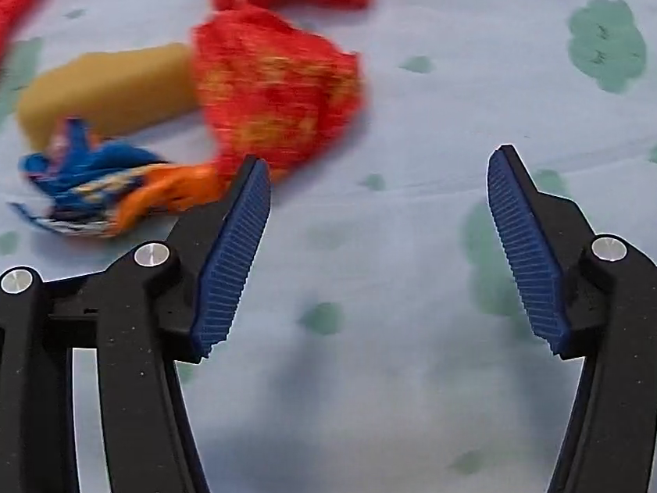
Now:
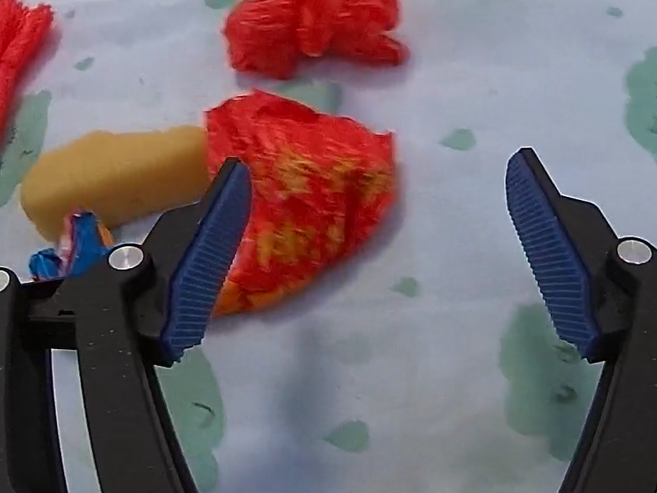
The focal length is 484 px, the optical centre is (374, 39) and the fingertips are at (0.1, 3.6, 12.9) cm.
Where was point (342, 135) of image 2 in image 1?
[314, 47]
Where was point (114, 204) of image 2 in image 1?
[106, 115]
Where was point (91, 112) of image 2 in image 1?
[82, 47]
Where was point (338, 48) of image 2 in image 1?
out of view
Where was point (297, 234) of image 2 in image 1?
[273, 123]
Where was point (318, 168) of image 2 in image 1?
[293, 64]
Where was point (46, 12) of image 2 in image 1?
out of view
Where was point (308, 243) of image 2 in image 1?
[283, 132]
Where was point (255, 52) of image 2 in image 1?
out of view
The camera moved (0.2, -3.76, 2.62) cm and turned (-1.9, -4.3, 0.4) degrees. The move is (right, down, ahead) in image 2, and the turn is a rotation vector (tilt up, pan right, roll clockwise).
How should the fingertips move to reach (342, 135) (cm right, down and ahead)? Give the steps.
Match in image 1: (314, 47)
Lens distortion: small
Corrected for the turn = (314, 47) rotated by (1.9, 4.3, -0.4) degrees = (351, 31)
Parallax in y = 31 - 135 = -104 px
Pixels from centre = 31 - 39 = -8 px
Depth = (focal length * move down - pixels from centre * move ahead) / parallax = (484 * (-3.76) - (-8) * 2.62) / (-104) = (-1819.84 - (-20.96)) / (-104) = -1798.88 / (-104) = 17.3 cm
Right of the camera = (x - centre x) * depth / focal length = (342 - 374) * 17.3 / 484 = -1.1 cm
Down from the camera = (y - centre y) * depth / focal length = (135 - 39) * 17.3 / 484 = 3.4 cm
Offset = (right, down, depth) - fingertips = (-1.1, 3.4, 17.3) - (0.1, 3.6, 12.9) = (-1.2, -0.2, 4.4) cm
Is that point where the fingertips would close? no
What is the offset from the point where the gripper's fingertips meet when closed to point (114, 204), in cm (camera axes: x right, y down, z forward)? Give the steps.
Match in image 1: (106, 115)
Lens distortion: too large to triangulate
Depth by eye ~ 16.0 cm
Right of the camera ~ -10.1 cm
Down from the camera ~ 6.4 cm
Offset = (right, down, depth) - fingertips = (-10.1, 6.4, 16.0) - (0.1, 3.6, 12.9) = (-10.2, 2.8, 3.1) cm
Is that point where the fingertips would close? no
